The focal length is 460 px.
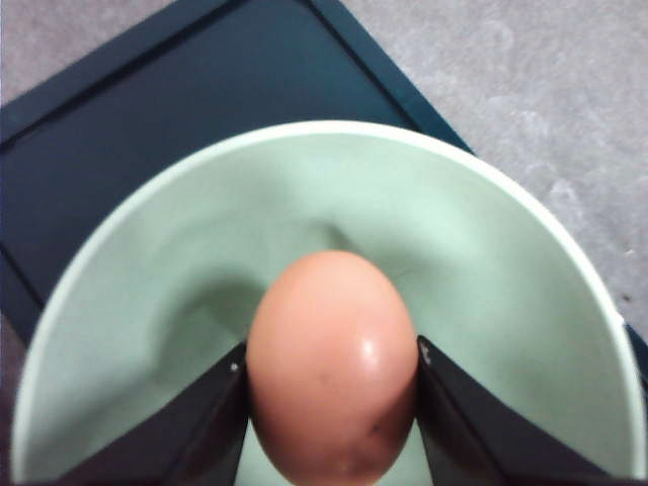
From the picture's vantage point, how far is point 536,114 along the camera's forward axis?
0.187 meters

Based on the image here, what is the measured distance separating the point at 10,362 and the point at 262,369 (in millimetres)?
105

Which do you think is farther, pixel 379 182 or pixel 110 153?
pixel 110 153

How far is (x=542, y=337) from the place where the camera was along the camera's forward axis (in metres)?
0.123

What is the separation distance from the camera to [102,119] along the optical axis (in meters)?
0.171

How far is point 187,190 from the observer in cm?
11.5

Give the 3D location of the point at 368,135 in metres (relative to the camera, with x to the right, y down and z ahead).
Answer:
(0.008, -0.027, 0.114)

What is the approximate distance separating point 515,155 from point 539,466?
0.450 ft

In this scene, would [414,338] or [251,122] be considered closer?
[414,338]

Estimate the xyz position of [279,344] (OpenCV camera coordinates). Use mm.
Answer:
(-13, 23, 103)

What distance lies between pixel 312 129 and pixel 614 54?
157 millimetres

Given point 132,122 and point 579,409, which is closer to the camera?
point 579,409

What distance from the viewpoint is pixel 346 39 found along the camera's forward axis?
182 mm

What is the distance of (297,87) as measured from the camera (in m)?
0.179

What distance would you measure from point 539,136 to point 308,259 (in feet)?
0.406

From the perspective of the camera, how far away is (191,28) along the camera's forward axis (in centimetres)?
18.1

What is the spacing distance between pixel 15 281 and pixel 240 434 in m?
0.103

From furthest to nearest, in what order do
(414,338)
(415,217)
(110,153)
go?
(110,153), (415,217), (414,338)

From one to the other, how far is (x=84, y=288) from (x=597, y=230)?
175 millimetres

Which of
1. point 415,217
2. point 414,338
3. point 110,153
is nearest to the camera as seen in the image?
point 414,338

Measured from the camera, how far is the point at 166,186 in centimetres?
11.0

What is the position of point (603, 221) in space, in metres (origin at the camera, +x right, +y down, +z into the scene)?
(0.103, -0.008, 0.179)

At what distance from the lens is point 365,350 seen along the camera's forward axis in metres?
0.099
